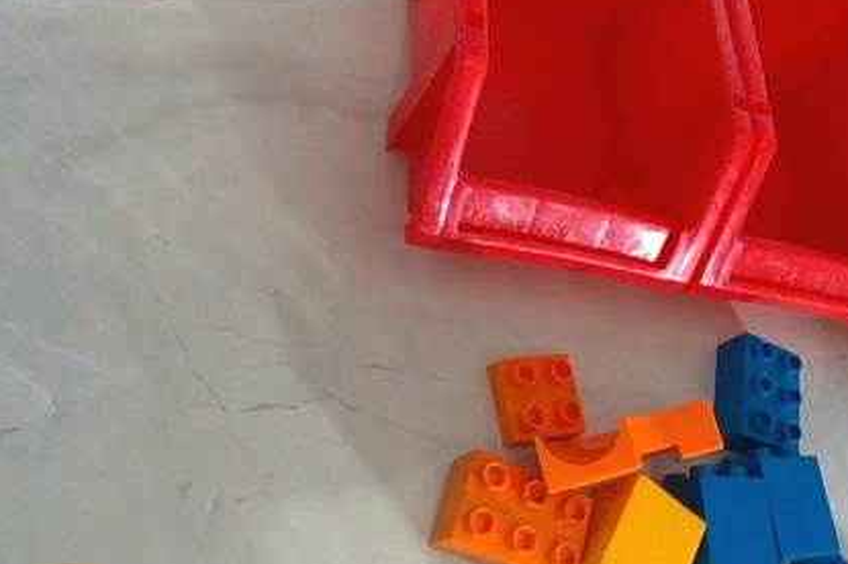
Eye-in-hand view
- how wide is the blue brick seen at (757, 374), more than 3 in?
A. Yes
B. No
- B
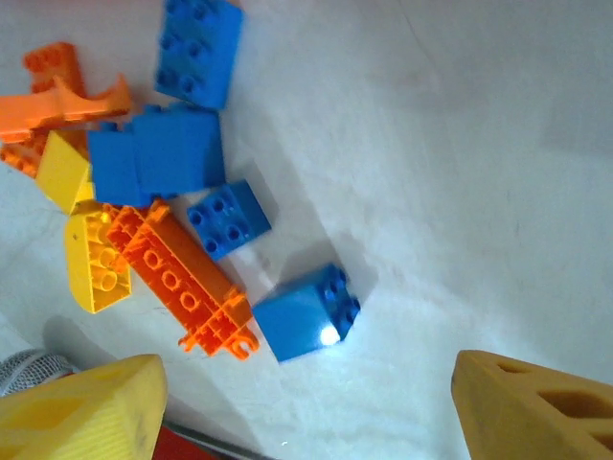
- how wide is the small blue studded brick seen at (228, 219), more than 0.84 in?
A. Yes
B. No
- A
